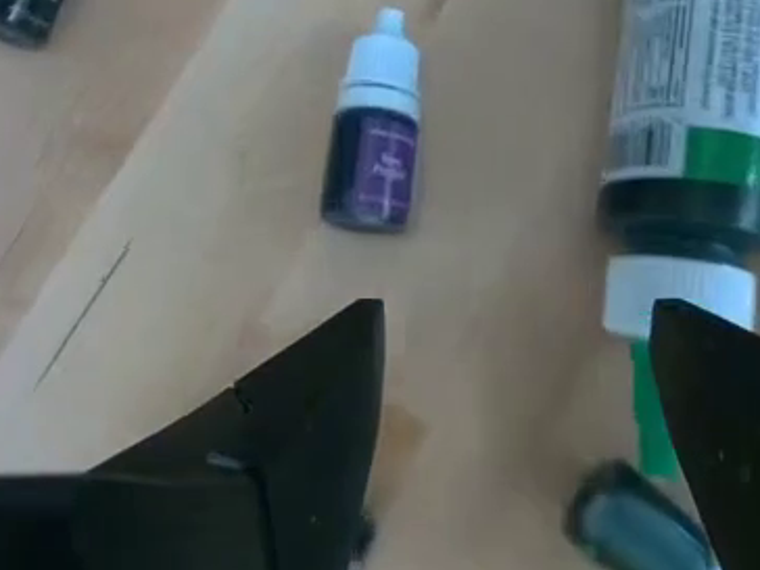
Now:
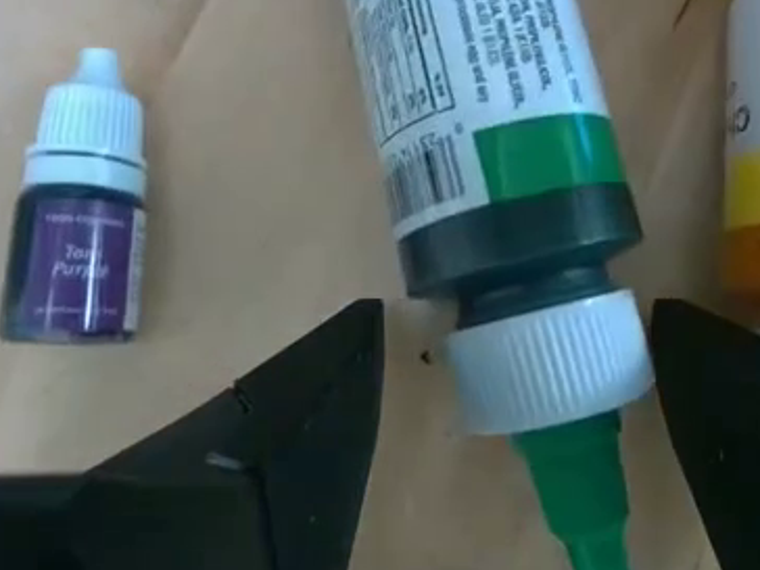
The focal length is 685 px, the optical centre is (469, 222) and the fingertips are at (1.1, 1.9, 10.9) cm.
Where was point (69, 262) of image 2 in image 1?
[383, 165]
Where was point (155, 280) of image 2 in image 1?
[414, 189]
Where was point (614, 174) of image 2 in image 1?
out of view
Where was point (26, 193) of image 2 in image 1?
[344, 112]
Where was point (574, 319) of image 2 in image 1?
[708, 274]
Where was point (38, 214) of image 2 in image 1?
[362, 128]
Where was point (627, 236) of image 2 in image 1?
out of view
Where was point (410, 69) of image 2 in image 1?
[659, 70]
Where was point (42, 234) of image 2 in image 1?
[366, 143]
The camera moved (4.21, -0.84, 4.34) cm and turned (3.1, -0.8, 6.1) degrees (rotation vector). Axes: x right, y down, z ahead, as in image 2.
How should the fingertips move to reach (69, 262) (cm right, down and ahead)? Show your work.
Match in image 1: (383, 165)
Lens distortion: small
With the camera's turn undone = (383, 165) rotated by (-3.1, 0.8, -6.1) degrees = (389, 211)
Disparity in x = 389 − 69 = 320 px
Pixels from centre = 389 − 469 = -80 px
Depth = (focal length × move right − pixels from centre × move ahead) ÷ disparity = (685 × 4.21 − (-80) × 4.34) ÷ 320 = (2883.85 − (-347.2)) ÷ 320 = 3231.05 ÷ 320 = 10.1 cm
Right of the camera = (x − centre x) × depth ÷ focal length = (69 − 469) × 10.1 ÷ 685 = -5.9 cm
Down from the camera = (y − centre y) × depth ÷ focal length = (262 − 222) × 10.1 ÷ 685 = 0.6 cm
Offset = (right, down, depth) − fingertips = (-5.9, 0.6, 10.1) − (1.1, 1.9, 10.9) = (-7.0, -1.3, -0.8) cm
Between the fingers? no
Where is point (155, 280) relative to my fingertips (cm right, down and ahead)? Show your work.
Match in image 1: (414, 189)
Lens distortion: small
With the camera's turn undone = (414, 189) rotated by (-3.1, 0.8, -6.1) degrees = (422, 232)
Disparity in x = 422 − 155 = 267 px
Pixels from centre = 422 − 469 = -47 px
Depth = (focal length × move right − pixels from centre × move ahead) ÷ disparity = (685 × 4.21 − (-47) × 4.34) ÷ 267 = (2883.85 − (-203.98)) ÷ 267 = 3087.83 ÷ 267 = 11.6 cm
Right of the camera = (x − centre x) × depth ÷ focal length = (155 − 469) × 11.6 ÷ 685 = -5.3 cm
Down from the camera = (y − centre y) × depth ÷ focal length = (280 − 222) × 11.6 ÷ 685 = 1.0 cm
Offset = (right, down, depth) − fingertips = (-5.3, 1.0, 11.6) − (1.1, 1.9, 10.9) = (-6.4, -0.9, 0.7) cm
Between the fingers? no
